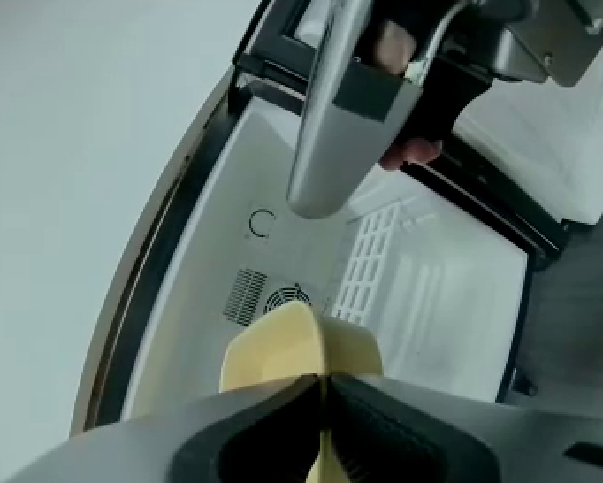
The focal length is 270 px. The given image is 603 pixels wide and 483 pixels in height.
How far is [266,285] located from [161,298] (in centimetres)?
23.6

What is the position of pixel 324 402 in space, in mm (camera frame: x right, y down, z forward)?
(9, 69, 102)

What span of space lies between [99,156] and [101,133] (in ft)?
0.22

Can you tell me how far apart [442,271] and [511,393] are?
0.24 meters

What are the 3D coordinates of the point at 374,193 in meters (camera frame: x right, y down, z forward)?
(0.094, -0.063, 0.337)

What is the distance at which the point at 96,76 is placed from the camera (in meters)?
0.59

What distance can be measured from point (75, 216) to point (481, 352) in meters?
0.88

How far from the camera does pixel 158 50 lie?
0.65 m

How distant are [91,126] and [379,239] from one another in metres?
0.77

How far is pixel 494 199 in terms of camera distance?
0.25 meters

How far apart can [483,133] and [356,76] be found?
22.2 centimetres

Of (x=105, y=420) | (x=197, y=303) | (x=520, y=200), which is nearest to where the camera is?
(x=105, y=420)

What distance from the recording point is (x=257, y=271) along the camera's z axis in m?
0.43

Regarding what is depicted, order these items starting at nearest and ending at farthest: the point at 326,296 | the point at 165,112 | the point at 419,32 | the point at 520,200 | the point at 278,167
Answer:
the point at 419,32
the point at 520,200
the point at 278,167
the point at 326,296
the point at 165,112

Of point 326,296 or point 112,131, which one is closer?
point 326,296

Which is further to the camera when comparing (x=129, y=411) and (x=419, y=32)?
(x=129, y=411)

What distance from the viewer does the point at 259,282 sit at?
431 mm

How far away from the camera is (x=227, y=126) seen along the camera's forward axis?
23.1cm

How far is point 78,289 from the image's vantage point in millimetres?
529

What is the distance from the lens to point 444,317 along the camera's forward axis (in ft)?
1.39

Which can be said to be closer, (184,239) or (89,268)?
(184,239)

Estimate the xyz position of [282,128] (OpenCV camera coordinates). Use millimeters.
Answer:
(-20, -116, 262)

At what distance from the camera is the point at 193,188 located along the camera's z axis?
0.719ft
